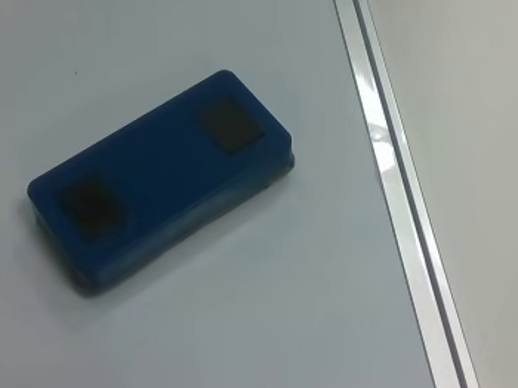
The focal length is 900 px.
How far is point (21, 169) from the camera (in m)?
0.454
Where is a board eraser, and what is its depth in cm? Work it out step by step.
Position in the image: (129, 197)
Edges: (129, 124), (196, 229)
Span in the image = sqrt((196 - 129)^2 + (229 - 124)^2) = 125 px
Physical span ≈ 6.4 cm
Distance = focal length * physical span / span in the image = 900 * 6.4 / 125 = 46.1 cm
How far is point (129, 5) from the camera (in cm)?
53.4
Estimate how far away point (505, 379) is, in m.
0.392
